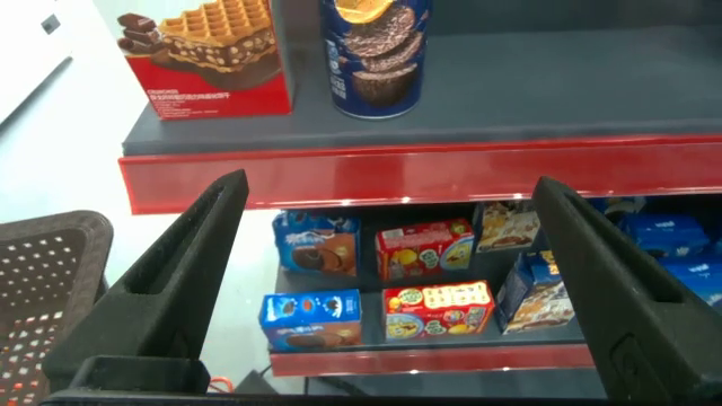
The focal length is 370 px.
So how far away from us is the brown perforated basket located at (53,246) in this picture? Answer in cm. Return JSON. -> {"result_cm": 25.7}
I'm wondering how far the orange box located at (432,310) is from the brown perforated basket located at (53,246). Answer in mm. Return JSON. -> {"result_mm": 381}
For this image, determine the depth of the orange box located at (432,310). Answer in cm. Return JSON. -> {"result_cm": 45.9}
